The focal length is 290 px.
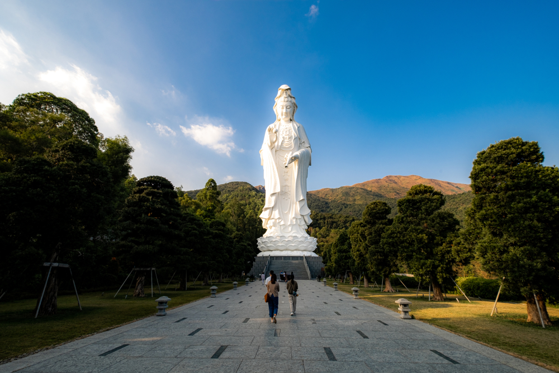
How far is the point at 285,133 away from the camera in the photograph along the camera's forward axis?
115 ft

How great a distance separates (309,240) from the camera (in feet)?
111

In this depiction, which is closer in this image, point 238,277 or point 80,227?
point 80,227

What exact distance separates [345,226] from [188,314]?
59770 mm

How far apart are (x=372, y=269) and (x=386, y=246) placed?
2888 millimetres

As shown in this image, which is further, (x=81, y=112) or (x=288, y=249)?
(x=288, y=249)

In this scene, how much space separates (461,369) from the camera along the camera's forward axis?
4.71 m

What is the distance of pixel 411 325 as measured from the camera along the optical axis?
26.3 ft

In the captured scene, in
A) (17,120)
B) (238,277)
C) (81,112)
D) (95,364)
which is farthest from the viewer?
(238,277)

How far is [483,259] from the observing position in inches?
351

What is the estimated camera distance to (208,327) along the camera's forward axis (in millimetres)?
7395

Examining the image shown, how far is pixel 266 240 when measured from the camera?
3384cm

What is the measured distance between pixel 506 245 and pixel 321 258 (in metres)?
25.7

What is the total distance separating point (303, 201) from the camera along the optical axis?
34.6 metres

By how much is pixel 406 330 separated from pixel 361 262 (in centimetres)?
1287

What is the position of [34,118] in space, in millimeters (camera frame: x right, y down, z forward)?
(-15355, -4247, 18266)

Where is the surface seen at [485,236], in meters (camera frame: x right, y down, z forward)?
(6.40, 1.55, 9.04)

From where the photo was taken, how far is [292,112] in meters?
36.4

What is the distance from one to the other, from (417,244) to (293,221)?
21.7m

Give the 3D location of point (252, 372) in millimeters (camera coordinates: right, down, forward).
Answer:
(-401, 2814, 4398)

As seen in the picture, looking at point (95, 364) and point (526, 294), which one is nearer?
point (95, 364)

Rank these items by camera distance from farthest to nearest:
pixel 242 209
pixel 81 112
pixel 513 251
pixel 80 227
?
pixel 242 209 → pixel 81 112 → pixel 80 227 → pixel 513 251

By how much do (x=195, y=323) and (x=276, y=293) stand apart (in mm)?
2375
